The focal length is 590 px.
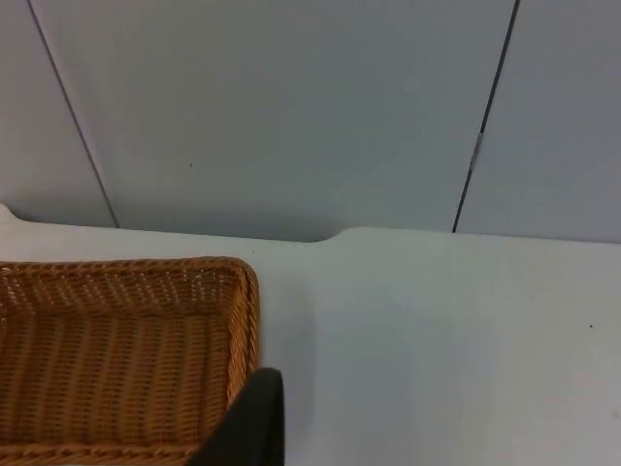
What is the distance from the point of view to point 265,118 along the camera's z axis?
22.45 inches

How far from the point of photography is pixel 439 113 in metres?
0.538

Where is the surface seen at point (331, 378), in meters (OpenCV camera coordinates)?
(0.021, 0.121, 0.559)

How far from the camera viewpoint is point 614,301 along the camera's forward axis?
61.1 cm

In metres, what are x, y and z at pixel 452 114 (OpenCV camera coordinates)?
(0.129, -0.123, 0.537)

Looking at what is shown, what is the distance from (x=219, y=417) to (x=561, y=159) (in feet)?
1.298

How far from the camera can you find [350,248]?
0.664 metres

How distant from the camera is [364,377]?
0.559m

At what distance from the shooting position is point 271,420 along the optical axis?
0.091 metres

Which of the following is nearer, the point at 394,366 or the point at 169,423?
the point at 169,423

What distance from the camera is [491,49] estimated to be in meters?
0.481

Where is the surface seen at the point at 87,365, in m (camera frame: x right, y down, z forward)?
(-0.207, 0.108, 0.556)

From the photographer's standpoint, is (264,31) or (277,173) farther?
(277,173)

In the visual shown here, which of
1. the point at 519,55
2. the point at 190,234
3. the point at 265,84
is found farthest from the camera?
the point at 190,234

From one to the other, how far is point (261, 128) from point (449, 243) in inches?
9.80

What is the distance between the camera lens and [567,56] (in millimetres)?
478

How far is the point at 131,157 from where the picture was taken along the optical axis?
25.06 inches

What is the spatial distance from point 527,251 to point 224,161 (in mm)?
345

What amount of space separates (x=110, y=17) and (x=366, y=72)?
222 millimetres

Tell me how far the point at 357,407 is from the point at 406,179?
0.235 m

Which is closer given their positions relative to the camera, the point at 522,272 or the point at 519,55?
the point at 519,55

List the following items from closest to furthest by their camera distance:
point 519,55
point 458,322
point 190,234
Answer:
point 519,55, point 458,322, point 190,234

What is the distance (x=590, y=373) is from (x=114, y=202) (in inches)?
21.25
